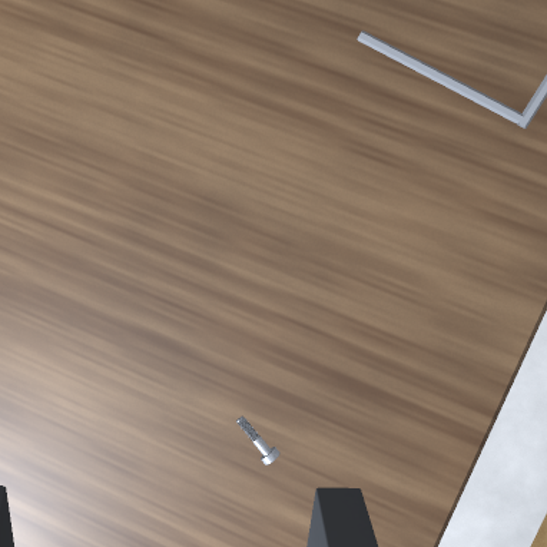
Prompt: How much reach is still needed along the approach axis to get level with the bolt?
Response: 15.6 cm.

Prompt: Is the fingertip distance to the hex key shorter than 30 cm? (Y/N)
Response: Y.

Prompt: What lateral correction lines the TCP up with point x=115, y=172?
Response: Left: 2.0 cm.

